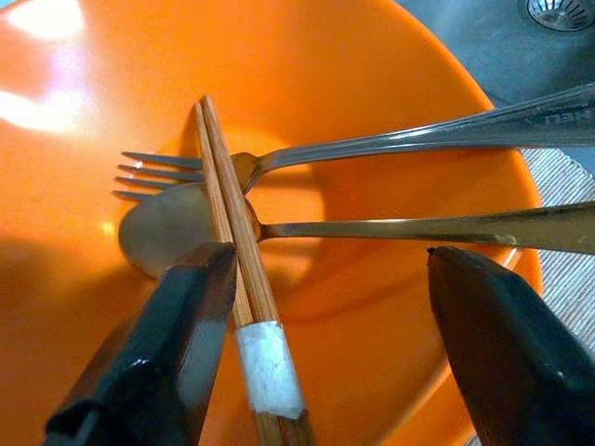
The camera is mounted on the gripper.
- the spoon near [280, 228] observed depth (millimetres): 139
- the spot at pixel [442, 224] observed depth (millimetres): 106
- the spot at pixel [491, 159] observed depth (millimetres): 118
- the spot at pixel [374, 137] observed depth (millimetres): 129
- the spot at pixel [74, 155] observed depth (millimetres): 154
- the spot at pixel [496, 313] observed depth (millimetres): 69
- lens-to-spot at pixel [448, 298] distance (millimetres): 91
